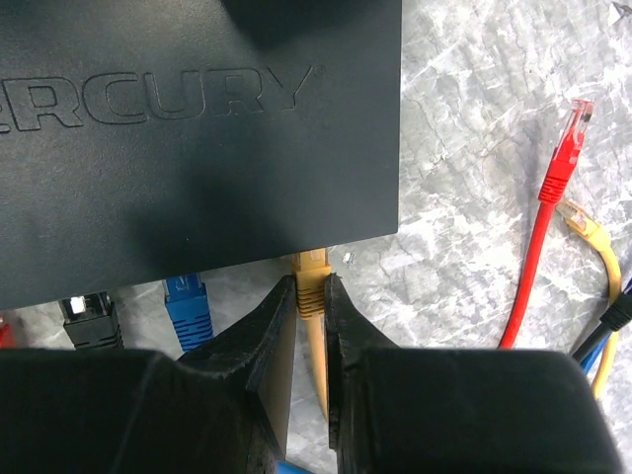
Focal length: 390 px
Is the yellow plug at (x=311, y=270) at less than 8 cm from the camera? no
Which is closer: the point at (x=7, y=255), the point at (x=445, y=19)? point at (x=7, y=255)
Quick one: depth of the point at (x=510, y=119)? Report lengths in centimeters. 16.8
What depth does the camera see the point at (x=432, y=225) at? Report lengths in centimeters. 17.2
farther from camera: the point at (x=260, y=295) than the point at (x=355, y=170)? yes
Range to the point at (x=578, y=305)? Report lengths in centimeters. 23.3
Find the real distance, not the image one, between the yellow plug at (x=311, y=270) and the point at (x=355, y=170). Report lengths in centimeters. 4.0
